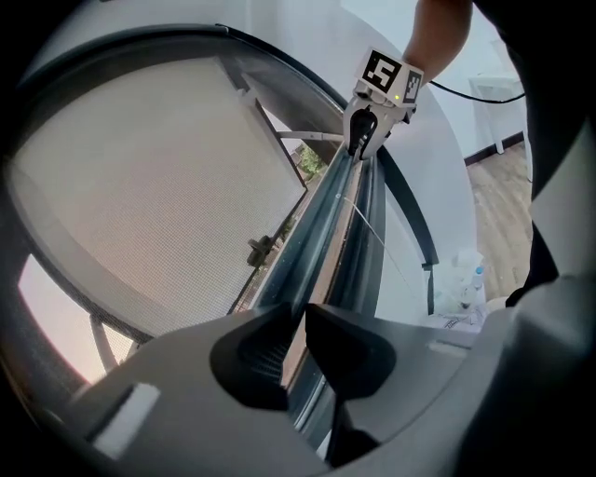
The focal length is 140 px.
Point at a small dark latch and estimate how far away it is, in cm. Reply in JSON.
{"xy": [260, 249], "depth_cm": 47.3}
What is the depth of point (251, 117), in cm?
45.4
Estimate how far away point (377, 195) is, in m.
0.281
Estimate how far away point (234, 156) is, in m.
0.416
